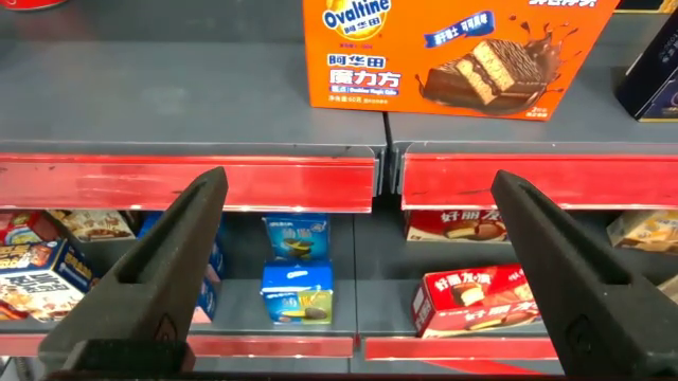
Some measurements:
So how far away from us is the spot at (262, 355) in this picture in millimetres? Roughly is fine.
575 millimeters or so.
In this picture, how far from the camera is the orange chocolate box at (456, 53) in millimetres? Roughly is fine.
Around 225 millimeters.
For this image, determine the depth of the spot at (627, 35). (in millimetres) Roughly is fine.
Approximately 341 millimeters.
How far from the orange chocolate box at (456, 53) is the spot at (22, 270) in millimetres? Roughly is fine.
About 590 millimeters, straight-line.
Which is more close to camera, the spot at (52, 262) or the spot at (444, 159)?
I'd say the spot at (444, 159).
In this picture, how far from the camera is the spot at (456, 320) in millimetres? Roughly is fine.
Depth: 501 millimeters.
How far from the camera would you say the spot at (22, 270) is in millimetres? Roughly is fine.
Estimated at 463 millimeters.
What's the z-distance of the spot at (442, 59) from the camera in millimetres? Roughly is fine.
229 millimeters, roughly.
